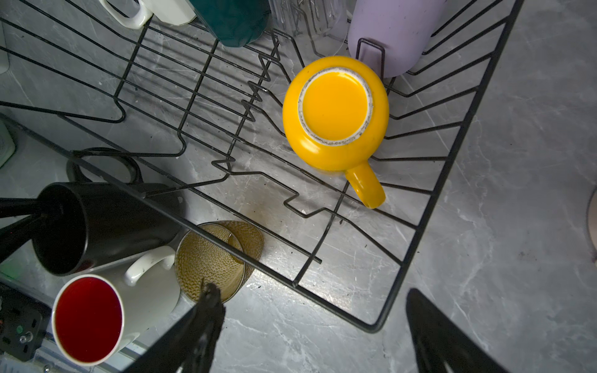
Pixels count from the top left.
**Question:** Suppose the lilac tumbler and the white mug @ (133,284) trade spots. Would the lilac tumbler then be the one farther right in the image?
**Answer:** no

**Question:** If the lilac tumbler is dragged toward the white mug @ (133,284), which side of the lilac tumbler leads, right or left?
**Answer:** left

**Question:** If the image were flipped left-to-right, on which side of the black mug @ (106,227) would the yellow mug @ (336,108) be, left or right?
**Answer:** left

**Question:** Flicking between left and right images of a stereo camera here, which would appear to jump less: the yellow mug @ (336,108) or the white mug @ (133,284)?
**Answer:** the white mug

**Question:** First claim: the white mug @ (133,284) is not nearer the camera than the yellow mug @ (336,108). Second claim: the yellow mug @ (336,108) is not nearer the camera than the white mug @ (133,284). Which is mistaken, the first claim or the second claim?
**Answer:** the second claim

